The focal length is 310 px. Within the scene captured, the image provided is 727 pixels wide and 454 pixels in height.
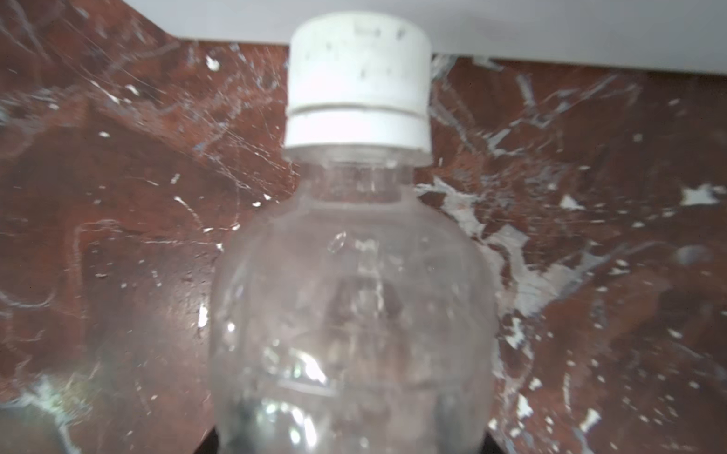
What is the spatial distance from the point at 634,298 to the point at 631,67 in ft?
0.30

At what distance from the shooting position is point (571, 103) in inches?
5.46

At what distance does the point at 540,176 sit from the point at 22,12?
26.0cm

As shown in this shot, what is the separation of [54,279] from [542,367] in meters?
0.24

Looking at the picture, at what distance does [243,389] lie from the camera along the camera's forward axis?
0.07 meters

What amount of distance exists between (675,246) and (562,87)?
7.8 centimetres

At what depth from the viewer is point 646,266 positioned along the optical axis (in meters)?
0.14

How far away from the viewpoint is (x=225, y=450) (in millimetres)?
66

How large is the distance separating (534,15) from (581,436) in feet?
0.53

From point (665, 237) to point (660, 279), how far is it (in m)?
0.02

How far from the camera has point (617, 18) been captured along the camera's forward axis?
0.344 feet

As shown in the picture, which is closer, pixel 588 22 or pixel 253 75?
pixel 588 22

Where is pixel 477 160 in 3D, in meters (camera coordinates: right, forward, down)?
(0.050, 0.142, -0.027)

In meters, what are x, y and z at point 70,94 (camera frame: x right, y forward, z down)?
(-0.147, 0.148, -0.062)

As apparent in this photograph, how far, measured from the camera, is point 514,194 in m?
0.14

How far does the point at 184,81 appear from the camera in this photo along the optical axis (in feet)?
0.48

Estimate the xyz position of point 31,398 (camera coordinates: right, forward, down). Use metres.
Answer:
(-0.178, 0.158, 0.086)

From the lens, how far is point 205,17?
121mm

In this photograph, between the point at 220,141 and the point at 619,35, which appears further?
the point at 220,141

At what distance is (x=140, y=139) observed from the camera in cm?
14.8
